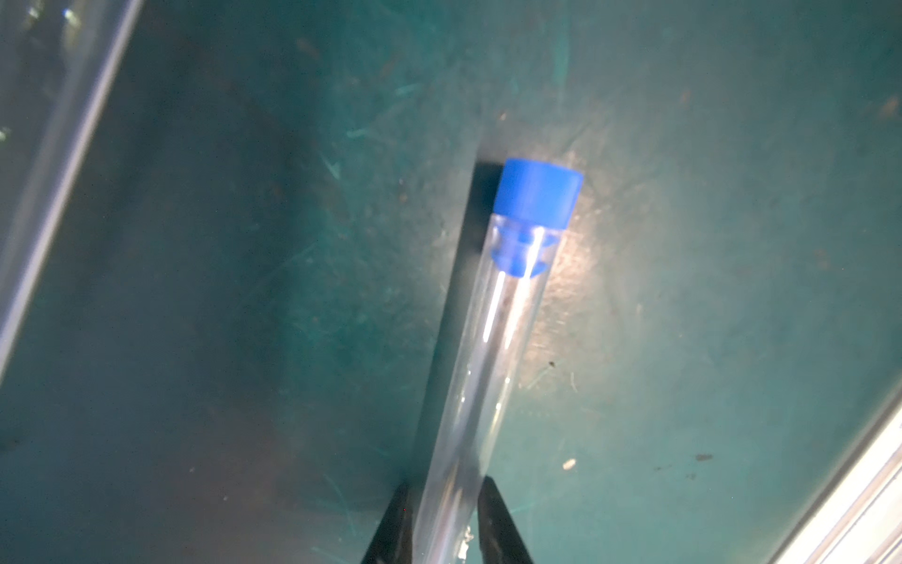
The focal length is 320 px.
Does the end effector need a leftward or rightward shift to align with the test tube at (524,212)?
Right
